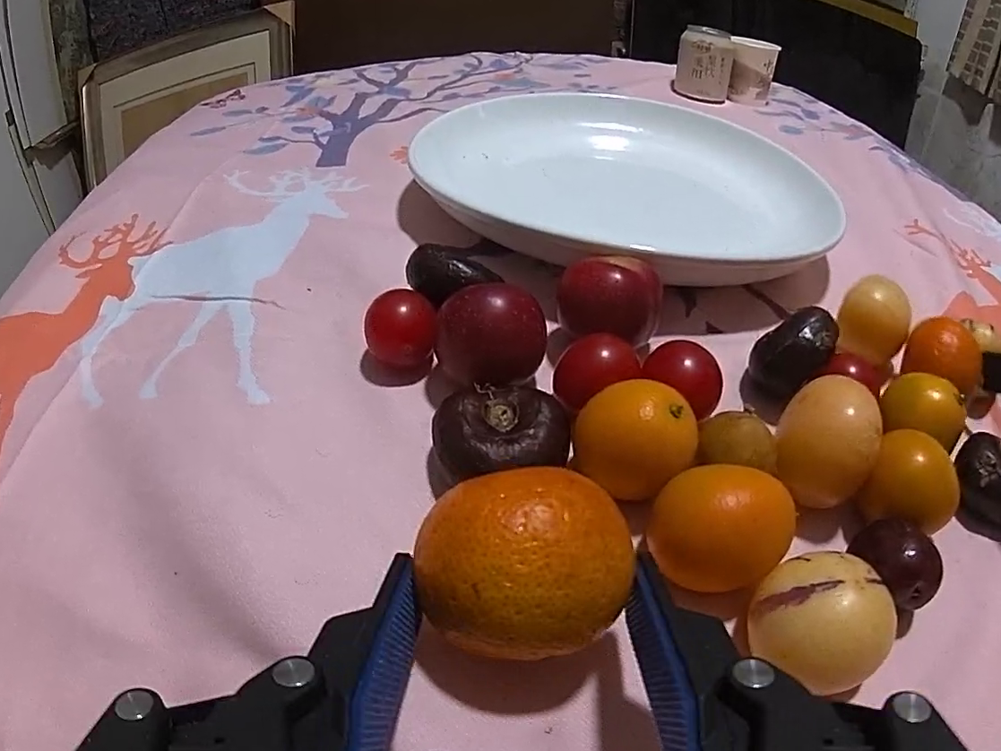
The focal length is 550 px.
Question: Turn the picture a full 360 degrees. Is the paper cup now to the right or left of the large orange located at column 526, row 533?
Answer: right

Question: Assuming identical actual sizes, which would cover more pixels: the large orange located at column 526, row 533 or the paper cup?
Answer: the large orange

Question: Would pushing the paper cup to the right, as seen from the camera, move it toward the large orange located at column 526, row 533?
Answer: no

